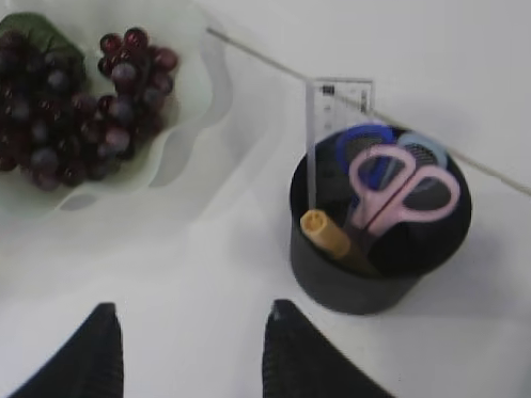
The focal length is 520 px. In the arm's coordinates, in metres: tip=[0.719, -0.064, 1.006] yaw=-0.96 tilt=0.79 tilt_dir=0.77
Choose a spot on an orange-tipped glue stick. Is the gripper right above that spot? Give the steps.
Orange-tipped glue stick: pixel (322, 231)
Where the gripper would land: (244, 367)
Gap right in the picture ≈ 0.044 m
Gap up in the picture ≈ 0.050 m
Picture right, in the arm's axes = (cos(yaw), sin(yaw)) = (cos(-0.96), sin(-0.96)) = (0.574, -0.819)
Picture up, in the arm's axes = (-sin(yaw), cos(yaw)) = (0.819, 0.574)
Move = gap right × picture right + gap up × picture up = 0.044 × (0.574, -0.819) + 0.050 × (0.819, 0.574) = (0.066, -0.007) m
New position = tip + move = (0.719, -0.064) + (0.066, -0.007) = (0.785, -0.071) m
Distance to move = √(0.066² + (-0.007)²) = 0.066 m
Lined up (within 0.02 m)? 0.066 ≥ 0.02, so no
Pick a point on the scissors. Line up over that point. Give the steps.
Scissors: pixel (396, 190)
Where the gripper would land: (244, 367)
Gap right in the picture ≈ 0.083 m
Gap up in the picture ≈ 0.075 m
Picture right, in the arm's axes = (cos(yaw), sin(yaw)) = (cos(-0.96), sin(-0.96)) = (0.574, -0.819)
Picture up, in the arm's axes = (-sin(yaw), cos(yaw)) = (0.819, 0.574)
Move = gap right × picture right + gap up × picture up = 0.083 × (0.574, -0.819) + 0.075 × (0.819, 0.574) = (0.109, -0.025) m
New position = tip + move = (0.719, -0.064) + (0.109, -0.025) = (0.828, -0.089) m
Distance to move = √(0.109² + (-0.025)²) = 0.112 m
Lined up to begin with (within 0.02 m)? 0.112 ≥ 0.02, so no
